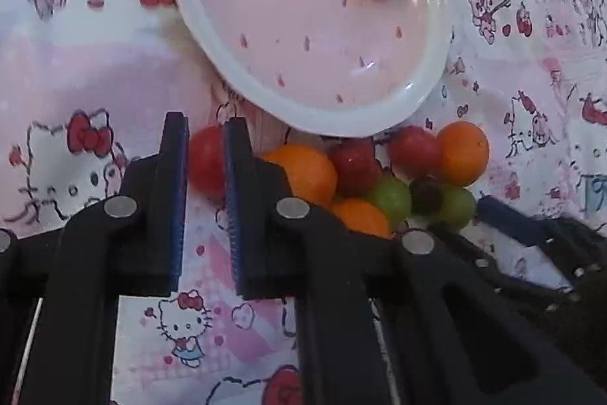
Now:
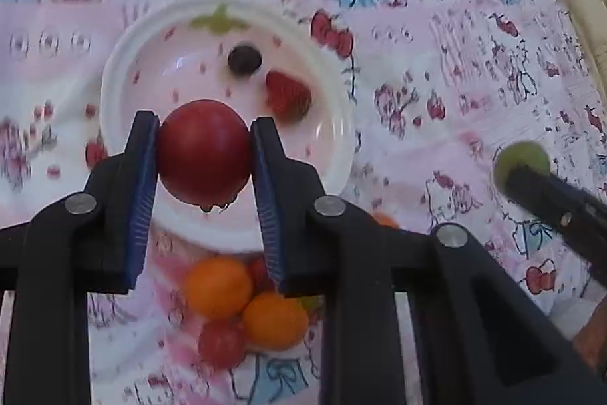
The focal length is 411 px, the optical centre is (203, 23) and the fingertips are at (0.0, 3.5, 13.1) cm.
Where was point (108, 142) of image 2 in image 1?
out of view
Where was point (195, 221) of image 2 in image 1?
[268, 86]
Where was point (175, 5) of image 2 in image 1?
out of view
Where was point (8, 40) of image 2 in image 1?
out of view
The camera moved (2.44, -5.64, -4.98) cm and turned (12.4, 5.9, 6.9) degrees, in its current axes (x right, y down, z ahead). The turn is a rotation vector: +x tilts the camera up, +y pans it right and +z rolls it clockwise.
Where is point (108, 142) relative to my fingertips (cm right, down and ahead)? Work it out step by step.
In image 1: out of view, so can't triangulate
Depth by eye ≈ 24.7 cm
Right of the camera ≈ -6.0 cm
Down from the camera ≈ 7.5 cm
From the fingertips = (right, down, depth) - fingertips = (-6.0, 7.5, 24.7) - (0.0, 3.5, 13.1) = (-6.0, 4.0, 11.6) cm
Would the fingertips close on that exact spot? no
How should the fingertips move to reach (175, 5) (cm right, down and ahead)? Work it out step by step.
In image 1: out of view, so can't triangulate
Depth by eye ≈ 32.1 cm
Right of the camera = (x - centre x) * depth / focal length = (175 - 203) * 32.1 / 411 = -2.2 cm
Down from the camera = (y - centre y) * depth / focal length = (5 - 23) * 32.1 / 411 = -1.4 cm
From the fingertips = (right, down, depth) - fingertips = (-2.2, -1.4, 32.1) - (0.0, 3.5, 13.1) = (-2.2, -4.9, 19.0) cm
Would the fingertips close on that exact spot? no
